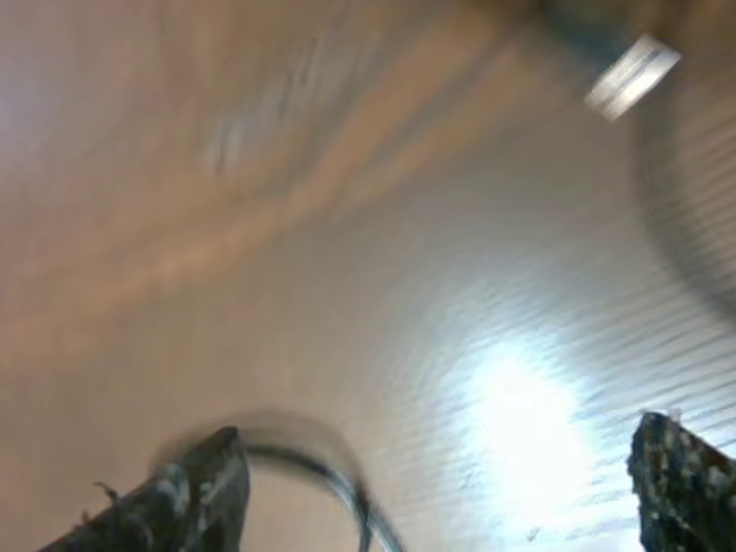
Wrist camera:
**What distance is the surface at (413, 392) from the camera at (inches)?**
Approximately 8.8 inches.

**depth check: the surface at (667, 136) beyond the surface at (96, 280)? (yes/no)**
No.

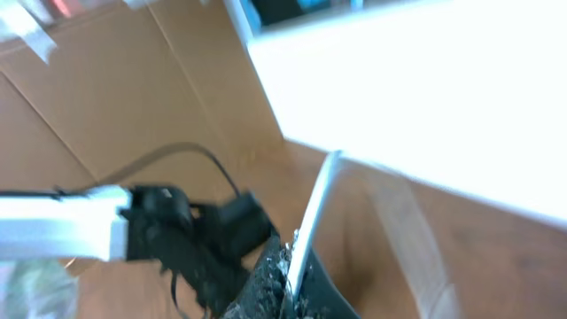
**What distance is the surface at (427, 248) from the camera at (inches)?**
Approximately 19.8 inches.

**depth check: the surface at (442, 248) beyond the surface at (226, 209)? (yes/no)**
Yes.

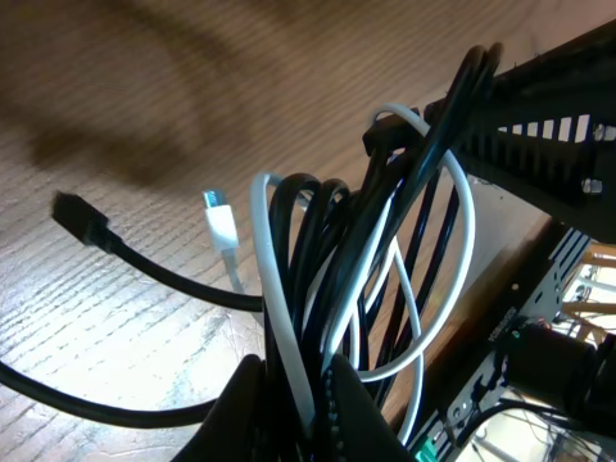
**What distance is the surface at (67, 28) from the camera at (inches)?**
Approximately 6.0 inches.

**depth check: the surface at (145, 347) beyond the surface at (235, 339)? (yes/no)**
No.

